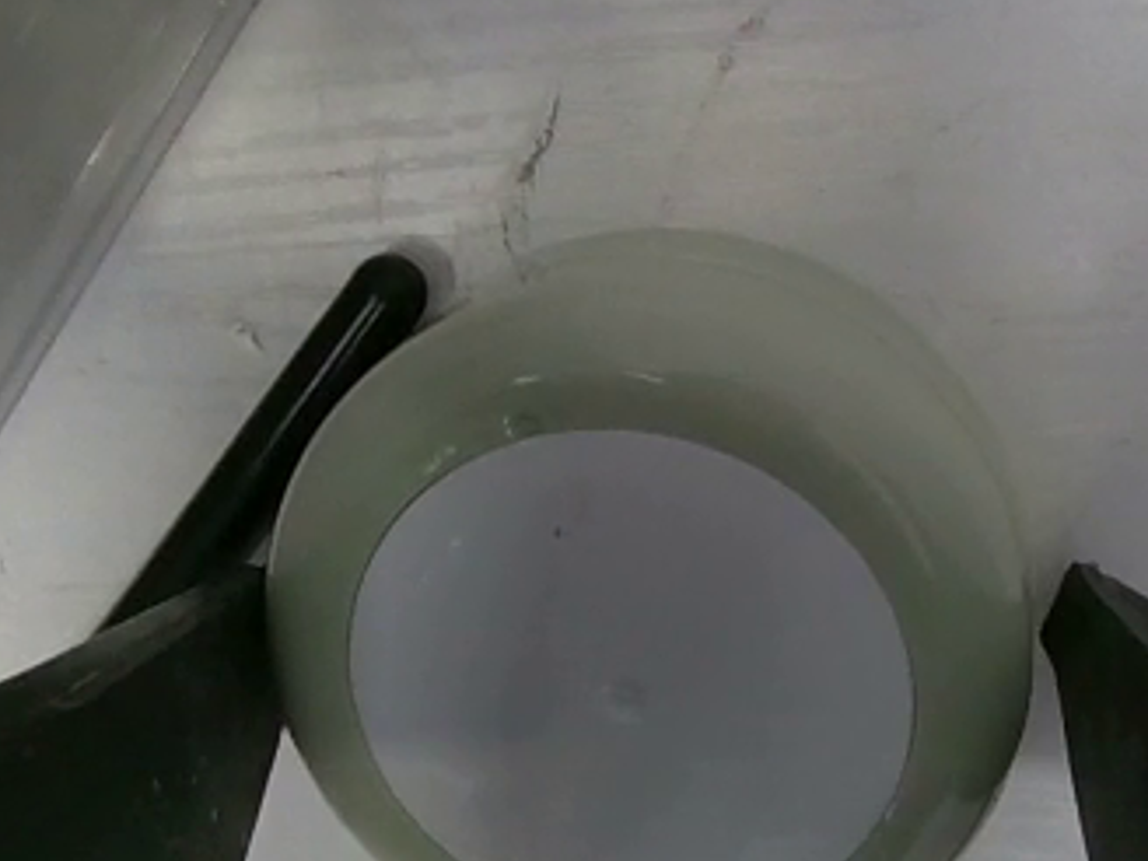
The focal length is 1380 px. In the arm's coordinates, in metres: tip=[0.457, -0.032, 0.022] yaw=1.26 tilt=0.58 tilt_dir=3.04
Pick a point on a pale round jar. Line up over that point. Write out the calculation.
Pale round jar: at (642, 649)
Going straight down, the gripper lands at: (671, 607)
Error right in the image: about 0.001 m
Error up in the image: about 0.006 m, ignoring height (the point only appears below the landing spot because of the viewpoint)
Image right, in the arm's axes = (cos(yaw), sin(yaw)) = (cos(1.26), sin(1.26)) = (0.306, 0.952)
Image up, in the arm's axes = (-sin(yaw), cos(yaw)) = (-0.952, 0.306)
Move = error right * image right + error up * image up = 0.001 * (0.306, 0.952) + 0.006 * (-0.952, 0.306) = (-0.005, 0.003) m
Goal = tip + move = (0.457, -0.032) + (-0.005, 0.003) = (0.452, -0.029) m
Length of the move = sqrt((-0.005)^2 + 0.003^2) = 0.006 m
Lined up before moving (within 0.02 m)? 0.006 < 0.02, so yes
